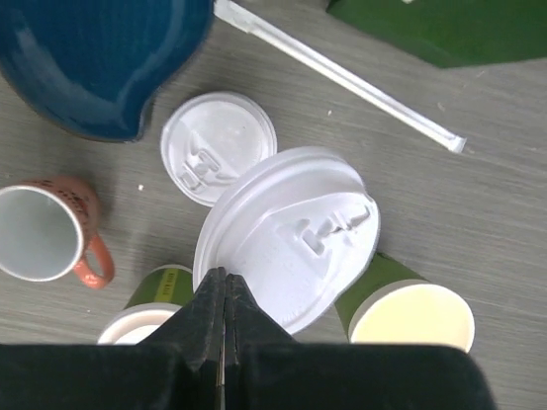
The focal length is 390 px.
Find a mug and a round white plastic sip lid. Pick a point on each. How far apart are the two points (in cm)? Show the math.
Mug: at (36, 226), depth ≈ 28.8 cm
Round white plastic sip lid: at (221, 133), depth ≈ 29.8 cm
Gap in the image plane ≈ 15.6 cm
Depth gap = 29.8 − 28.8 = 1.0 cm
Straight-line distance = √(gap in the image plane² + depth gap²) = √(15.6² + 1.0²) = 15.6 cm
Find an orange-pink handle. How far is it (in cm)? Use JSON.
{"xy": [84, 272], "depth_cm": 28.6}
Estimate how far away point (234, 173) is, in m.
0.307
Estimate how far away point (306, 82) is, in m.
0.315
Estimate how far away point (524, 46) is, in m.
0.209
